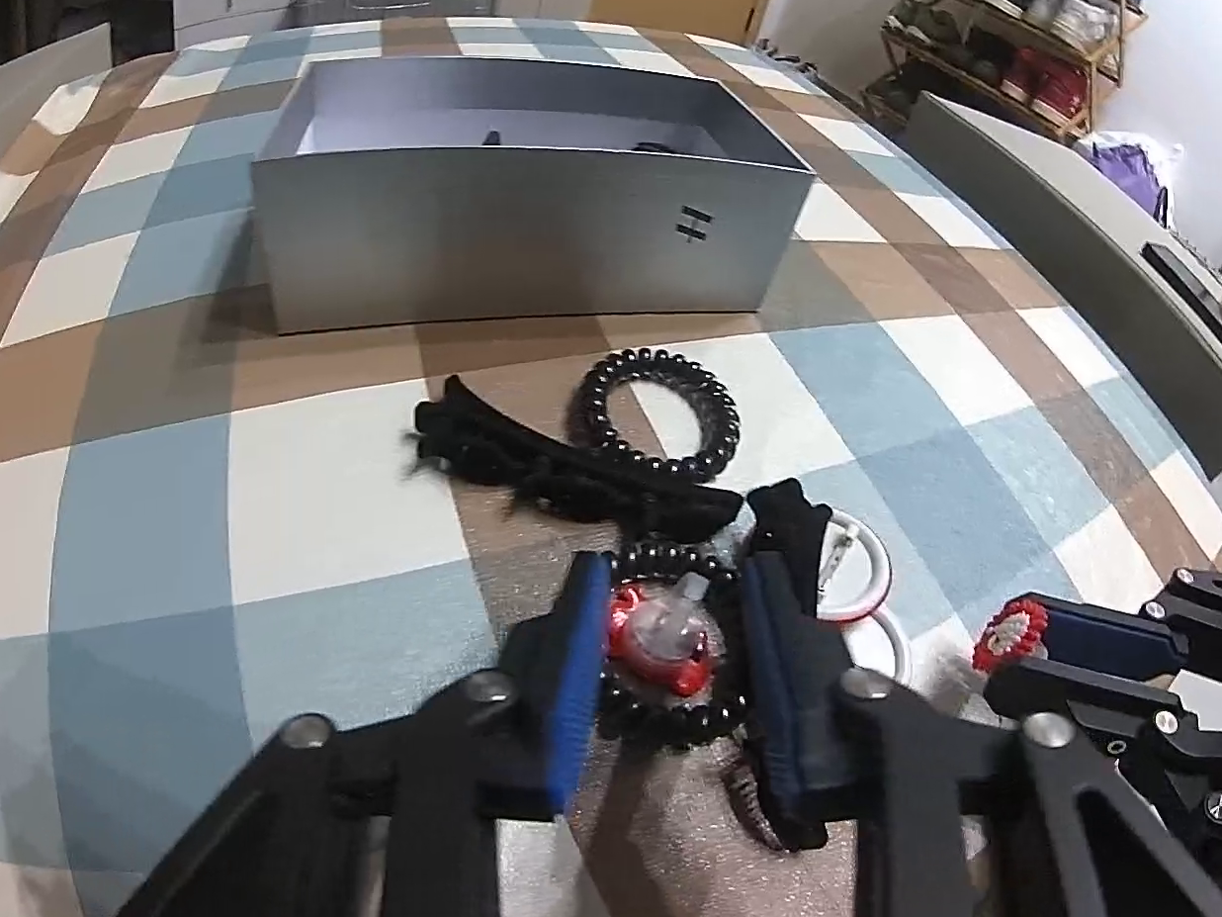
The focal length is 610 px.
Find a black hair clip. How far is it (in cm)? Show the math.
Position in the image: (479, 444)
Edges: (417, 409), (715, 534)
Size in the image = sqrt((715 - 417)^2 + (534 - 409)^2) = 323 px
Actual size ≈ 8.7 cm
Distance = focal length * actual size / size in the image = 610 * 8.7 / 323 = 16.4 cm
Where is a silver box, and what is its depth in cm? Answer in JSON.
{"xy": [391, 203], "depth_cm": 15.2}
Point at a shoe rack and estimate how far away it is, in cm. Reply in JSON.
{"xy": [1105, 60], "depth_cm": 100.5}
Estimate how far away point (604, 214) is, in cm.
18.2
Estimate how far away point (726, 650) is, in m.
0.139
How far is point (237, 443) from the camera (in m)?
0.141
